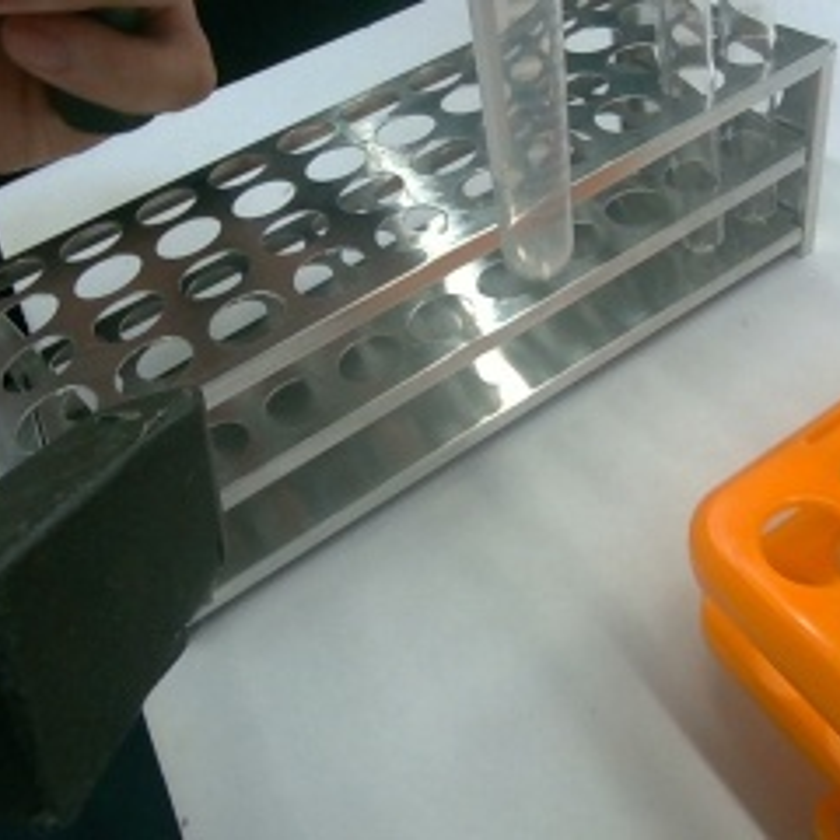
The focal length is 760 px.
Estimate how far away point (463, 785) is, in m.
0.172
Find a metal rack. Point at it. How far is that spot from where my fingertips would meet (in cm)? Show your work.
Where the fingertips would meet: pixel (587, 477), depth ≈ 11.2 cm
Metal rack: pixel (295, 285), depth ≈ 18.6 cm
Ahead = object depth - fingertip depth = 18.6 - 11.2 = 7.4 cm
Right of the fingertips ≈ -6.5 cm
Down from the fingertips ≈ -4.2 cm
Total distance = √(ahead² + right² + down²) = √(7.4² + (-6.5)² + (-4.2)²) = 10.7 cm
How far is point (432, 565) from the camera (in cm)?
21.1
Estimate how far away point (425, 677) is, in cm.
19.0
